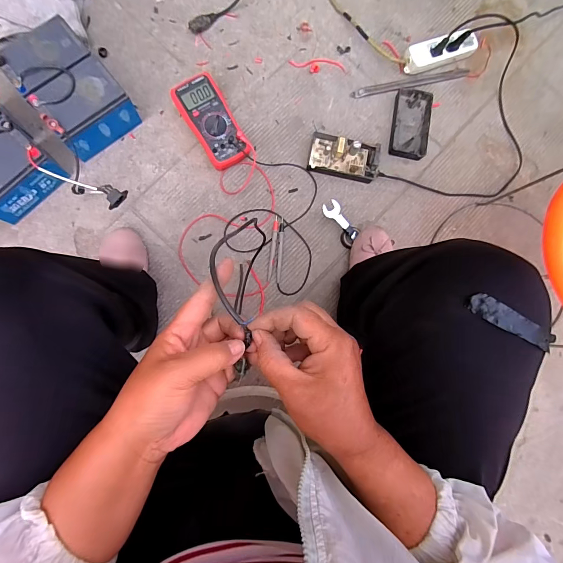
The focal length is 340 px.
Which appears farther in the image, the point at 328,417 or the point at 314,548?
the point at 328,417

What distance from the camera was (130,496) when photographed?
0.798ft

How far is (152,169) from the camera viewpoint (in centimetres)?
72.0

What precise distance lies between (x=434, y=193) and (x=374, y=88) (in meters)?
0.277

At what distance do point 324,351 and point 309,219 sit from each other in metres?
0.521

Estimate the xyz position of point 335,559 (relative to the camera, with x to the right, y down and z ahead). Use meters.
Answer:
(0.031, 0.161, 0.193)

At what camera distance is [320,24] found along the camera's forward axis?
78.9 cm

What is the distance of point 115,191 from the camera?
633 mm

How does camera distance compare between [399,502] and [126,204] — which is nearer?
[399,502]

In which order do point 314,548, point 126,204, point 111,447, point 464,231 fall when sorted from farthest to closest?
point 464,231, point 126,204, point 111,447, point 314,548

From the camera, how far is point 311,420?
9.88 inches

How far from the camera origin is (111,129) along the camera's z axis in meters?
0.678

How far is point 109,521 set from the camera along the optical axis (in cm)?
23.4

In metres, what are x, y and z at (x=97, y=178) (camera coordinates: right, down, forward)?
(-0.387, -0.216, 0.707)

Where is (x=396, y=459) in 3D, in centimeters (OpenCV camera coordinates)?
(8.8, 13.6, 25.6)

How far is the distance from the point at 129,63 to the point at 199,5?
8.32 inches

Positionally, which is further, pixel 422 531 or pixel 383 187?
pixel 383 187

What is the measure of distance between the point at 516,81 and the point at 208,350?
3.243 feet

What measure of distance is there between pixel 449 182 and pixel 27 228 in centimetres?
91.3

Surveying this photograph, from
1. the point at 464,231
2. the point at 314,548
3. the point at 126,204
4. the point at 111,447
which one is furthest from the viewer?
the point at 464,231

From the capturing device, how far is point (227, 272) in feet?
0.977

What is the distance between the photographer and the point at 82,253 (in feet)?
2.259

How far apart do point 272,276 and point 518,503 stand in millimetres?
716
